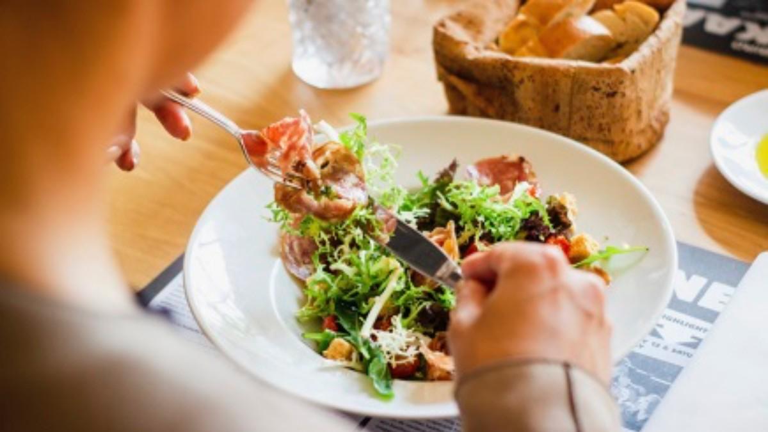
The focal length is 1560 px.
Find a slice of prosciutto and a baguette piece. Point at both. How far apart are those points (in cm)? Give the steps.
Slice of prosciutto: pixel (328, 186), depth ≈ 91.1 cm
Baguette piece: pixel (577, 40), depth ≈ 107.1 cm
Offset across the image ≈ 19.5 cm
Depth offset = 107.1 - 91.1 = 16.0 cm
Total distance = √(offset across the image² + depth offset²) = √(19.5² + 16.0²) = 25.2 cm
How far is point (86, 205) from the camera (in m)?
0.575
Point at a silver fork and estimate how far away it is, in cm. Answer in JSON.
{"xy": [239, 136], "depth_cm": 92.2}
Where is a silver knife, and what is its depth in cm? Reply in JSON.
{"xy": [422, 255], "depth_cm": 86.6}
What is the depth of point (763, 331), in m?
0.915
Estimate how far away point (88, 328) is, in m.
0.535
